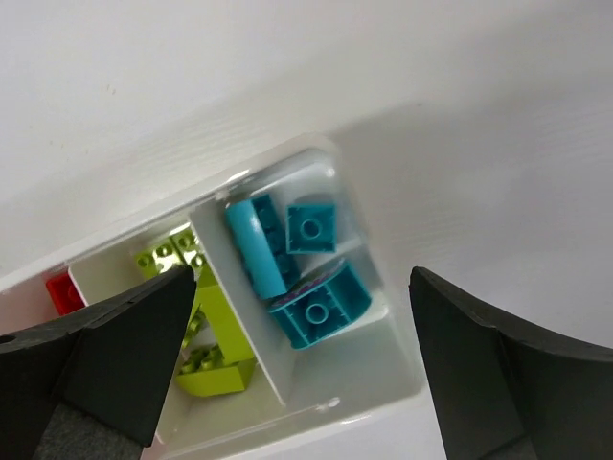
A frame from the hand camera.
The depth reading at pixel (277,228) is 25.2 cm.
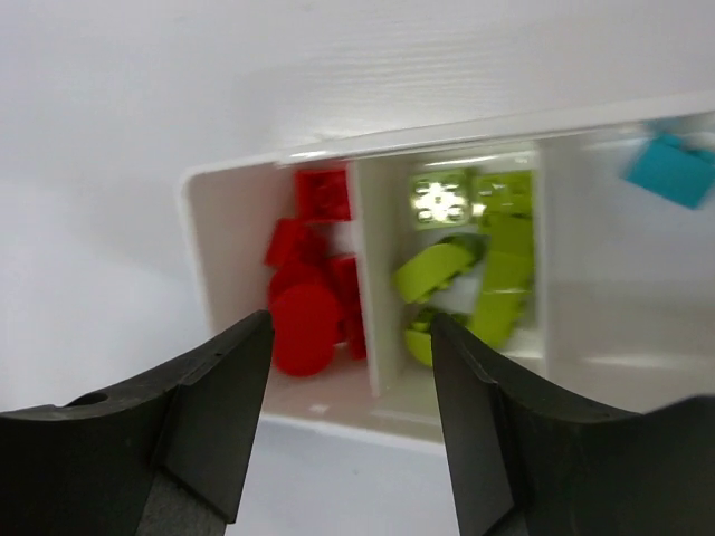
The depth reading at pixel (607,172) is 22.1 cm.
